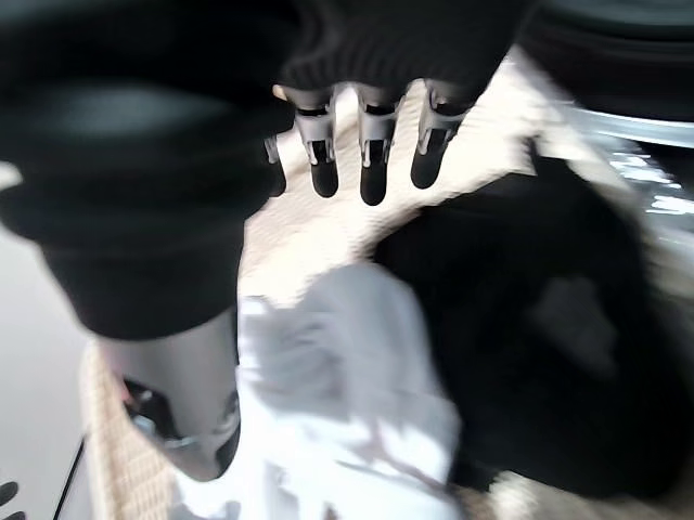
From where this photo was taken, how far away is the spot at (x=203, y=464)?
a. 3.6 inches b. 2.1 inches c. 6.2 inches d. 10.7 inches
a. 3.6 inches
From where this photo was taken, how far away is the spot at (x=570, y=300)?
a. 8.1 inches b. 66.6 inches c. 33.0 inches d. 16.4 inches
a. 8.1 inches
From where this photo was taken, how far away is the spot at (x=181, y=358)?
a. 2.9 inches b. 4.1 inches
a. 2.9 inches
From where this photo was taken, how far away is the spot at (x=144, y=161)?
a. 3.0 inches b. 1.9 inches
b. 1.9 inches
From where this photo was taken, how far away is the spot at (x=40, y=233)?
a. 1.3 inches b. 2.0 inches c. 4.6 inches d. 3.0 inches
b. 2.0 inches
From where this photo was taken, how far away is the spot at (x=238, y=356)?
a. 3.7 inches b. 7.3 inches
a. 3.7 inches
